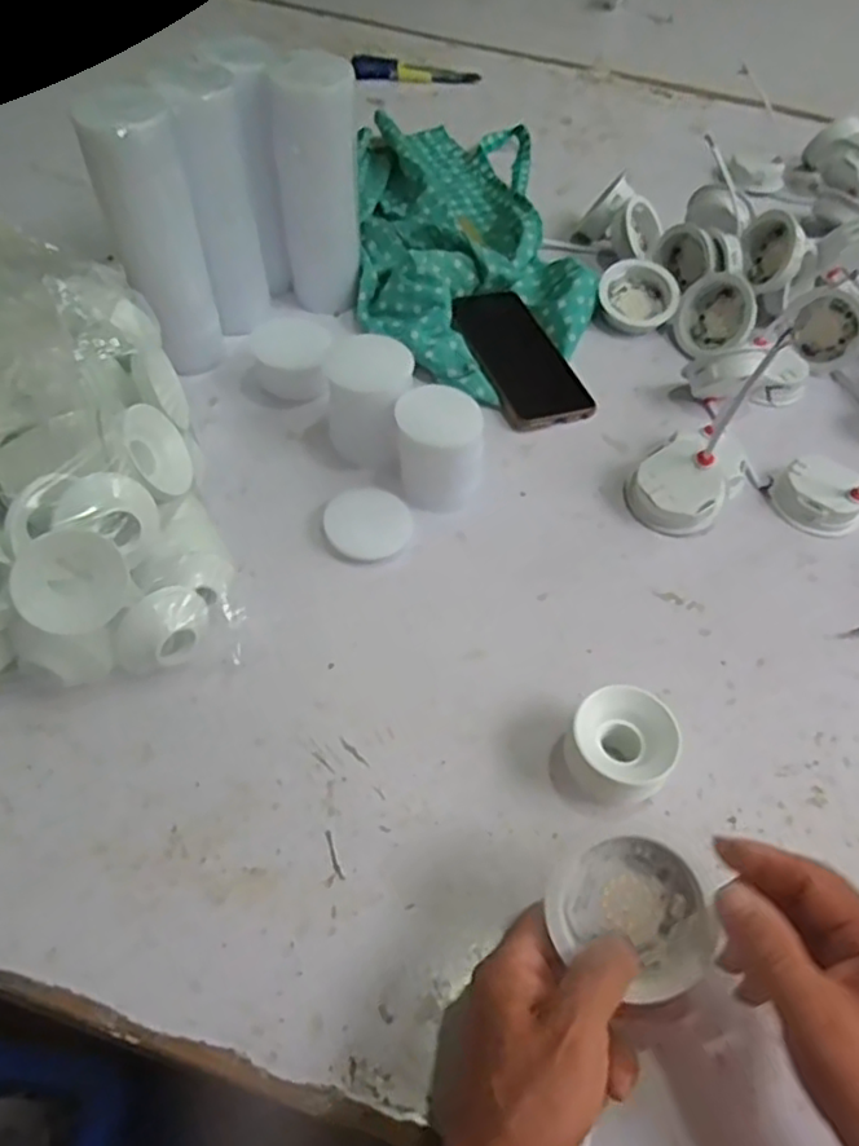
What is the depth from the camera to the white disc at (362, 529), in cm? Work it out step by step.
Edges: (322, 525), (413, 525)
Actual size parallel to the image plane ~ 6.4 cm
Size in pixels = 413 - 322 = 91 px
Focal length ~ 770 px
Depth = focal length * actual size / size in pixels = 770 * 6.4 / 91 = 54.2 cm
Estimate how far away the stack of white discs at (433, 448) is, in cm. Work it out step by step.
Edges: (439, 384), (439, 512)
Actual size parallel to the image plane ~ 9.0 cm
Size in pixels = 512 - 384 = 128 px
Depth = focal length * actual size / size in pixels = 770 * 9.0 / 128 = 54.1 cm
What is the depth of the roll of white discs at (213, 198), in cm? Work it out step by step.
Edges: (183, 60), (261, 323)
Actual size parallel to the image plane ~ 21.3 cm
Size in pixels = sqrt((261 - 183)**2 + (323 - 60)**2) = 274 px
Depth = focal length * actual size / size in pixels = 770 * 21.3 / 274 = 59.9 cm
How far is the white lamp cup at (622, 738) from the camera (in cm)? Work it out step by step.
Edges: (621, 685), (621, 804)
Actual size parallel to the image plane ~ 6.7 cm
Size in pixels = 804 - 685 = 119 px
Depth = focal length * actual size / size in pixels = 770 * 6.7 / 119 = 43.4 cm
